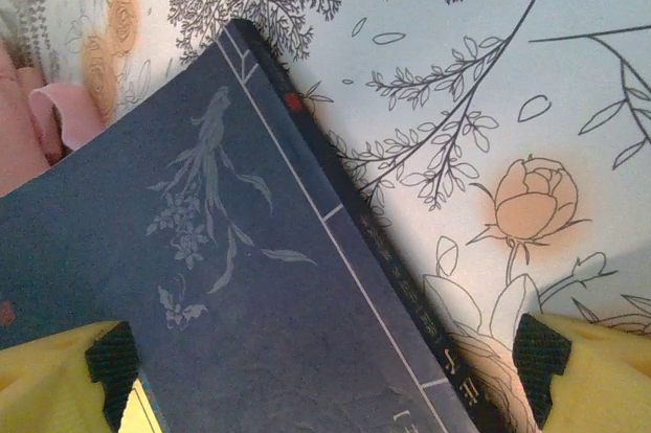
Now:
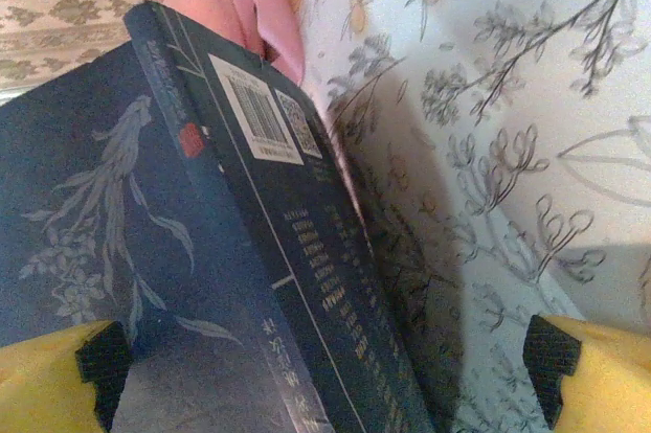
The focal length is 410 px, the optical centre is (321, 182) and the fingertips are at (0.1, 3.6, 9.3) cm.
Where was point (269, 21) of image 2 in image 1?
[75, 130]
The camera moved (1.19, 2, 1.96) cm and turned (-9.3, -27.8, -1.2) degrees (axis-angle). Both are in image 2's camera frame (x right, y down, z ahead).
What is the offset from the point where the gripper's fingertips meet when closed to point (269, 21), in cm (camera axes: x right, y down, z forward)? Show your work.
Match in image 1: (75, 130)
Lens distortion: small
With the camera's turn undone = (75, 130) rotated by (9.3, 27.8, 1.2) degrees = (297, 69)
Disparity in y = 69 − 21 = 48 px
Pixels from centre = 69 − 182 = -113 px
Depth = (focal length × move down − pixels from centre × move ahead) ÷ disparity = (410 × 2 − (-113) × 1.96) ÷ 48 = (820 − (-221.48)) ÷ 48 = 1041.48 ÷ 48 = 21.7 cm
Right of the camera = (x − centre x) × depth ÷ focal length = (269 − 321) × 21.7 ÷ 410 = -2.8 cm
Down from the camera = (y − centre y) × depth ÷ focal length = (21 − 182) × 21.7 ÷ 410 = -8.5 cm
Offset = (right, down, depth) − fingertips = (-2.8, -8.5, 21.7) − (0.1, 3.6, 9.3) = (-2.9, -12.1, 12.4) cm
Is that point where the fingertips would close? no
